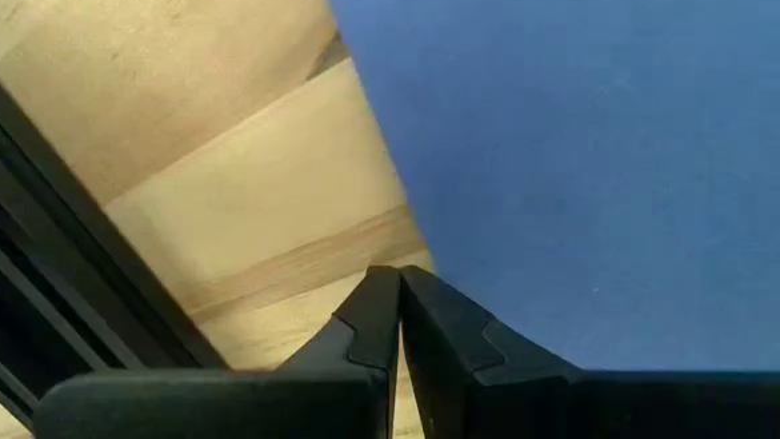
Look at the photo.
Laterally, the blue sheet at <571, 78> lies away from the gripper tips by 1.2 in to the right.
